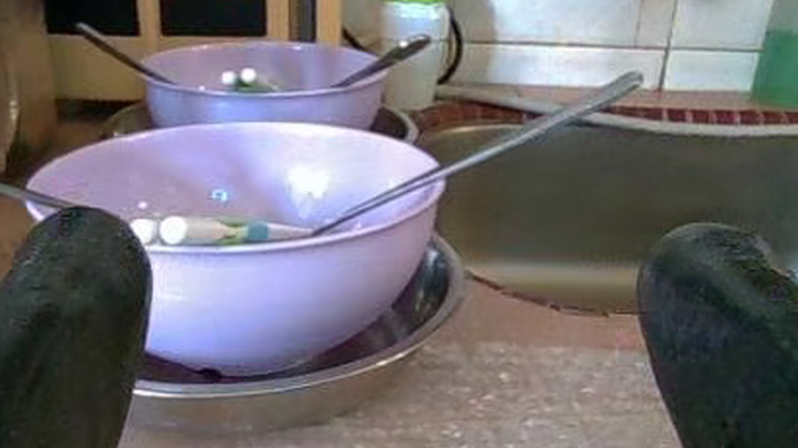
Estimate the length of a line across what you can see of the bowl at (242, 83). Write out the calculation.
Real size ≈ 12.7 cm
Opposite edges: (146, 83), (382, 85)
Size in the image = √((382 − 146)² + (85 − 83)²) = 236 px
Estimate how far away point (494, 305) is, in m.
0.331
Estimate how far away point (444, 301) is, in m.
0.269
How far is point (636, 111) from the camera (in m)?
0.635
